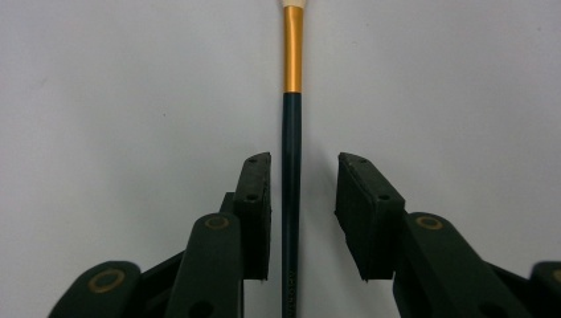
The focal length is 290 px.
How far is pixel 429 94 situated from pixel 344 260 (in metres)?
0.078

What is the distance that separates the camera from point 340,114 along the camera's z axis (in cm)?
12.0

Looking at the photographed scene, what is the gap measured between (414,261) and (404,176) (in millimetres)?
65

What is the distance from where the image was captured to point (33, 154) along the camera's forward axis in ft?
0.383

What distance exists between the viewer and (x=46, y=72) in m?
0.118

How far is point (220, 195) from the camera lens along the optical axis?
0.388 feet

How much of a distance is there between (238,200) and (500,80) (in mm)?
124

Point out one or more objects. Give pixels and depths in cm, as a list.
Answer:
- thin brush (293, 159): 11.5 cm

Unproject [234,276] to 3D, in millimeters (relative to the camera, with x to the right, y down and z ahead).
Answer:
(-8, 21, 53)

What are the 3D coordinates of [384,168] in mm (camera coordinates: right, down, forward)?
(44, 4, 119)

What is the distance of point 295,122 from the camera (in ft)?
0.378

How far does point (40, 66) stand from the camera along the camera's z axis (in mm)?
118

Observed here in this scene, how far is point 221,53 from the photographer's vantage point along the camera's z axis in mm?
120

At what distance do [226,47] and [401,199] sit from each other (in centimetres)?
9.2

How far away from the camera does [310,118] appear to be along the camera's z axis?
120 mm
